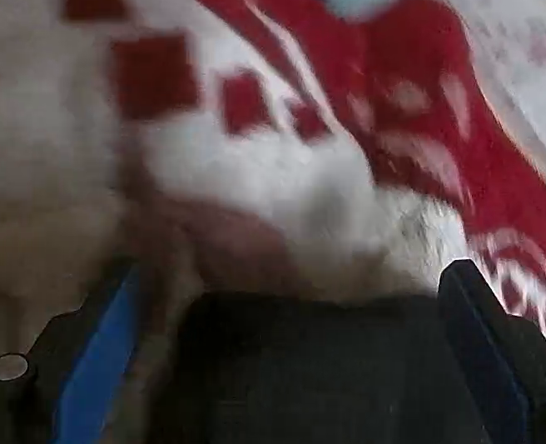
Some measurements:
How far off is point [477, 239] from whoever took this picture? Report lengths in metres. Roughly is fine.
Looks like 0.24 metres.
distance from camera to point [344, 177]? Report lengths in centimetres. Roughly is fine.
Approximately 18 centimetres.
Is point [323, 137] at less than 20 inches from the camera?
yep
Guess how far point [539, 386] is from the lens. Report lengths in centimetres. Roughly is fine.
Roughly 7 centimetres from the viewpoint.
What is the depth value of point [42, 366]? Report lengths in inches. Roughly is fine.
Estimated at 3 inches.
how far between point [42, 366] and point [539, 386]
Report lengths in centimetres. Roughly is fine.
Somewhere around 8 centimetres.
